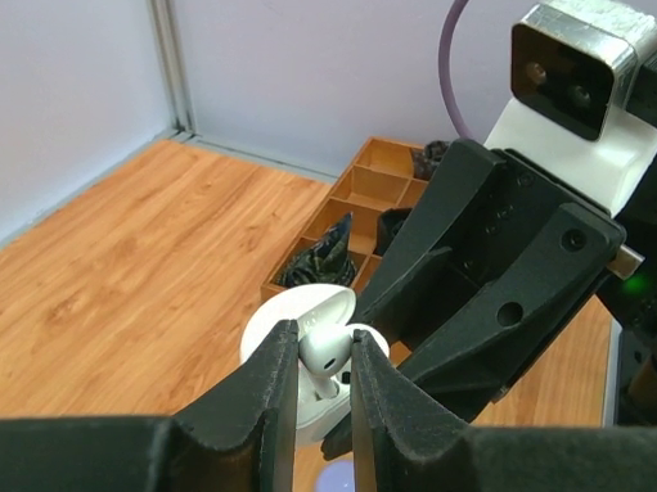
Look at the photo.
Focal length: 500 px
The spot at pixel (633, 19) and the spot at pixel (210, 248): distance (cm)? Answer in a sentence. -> Measured in 3D, the distance from the spot at pixel (633, 19) to the spot at pixel (210, 248) is 54.0 cm.
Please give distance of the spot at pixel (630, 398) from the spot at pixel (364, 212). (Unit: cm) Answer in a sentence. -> Measured point to point, the spot at pixel (630, 398) and the spot at pixel (364, 212) are 34.4 cm apart.
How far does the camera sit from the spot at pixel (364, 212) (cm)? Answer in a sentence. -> The depth of the spot at pixel (364, 212) is 62.6 cm.
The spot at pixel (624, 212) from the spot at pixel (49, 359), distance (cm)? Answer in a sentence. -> The distance of the spot at pixel (624, 212) from the spot at pixel (49, 359) is about 51.6 cm.
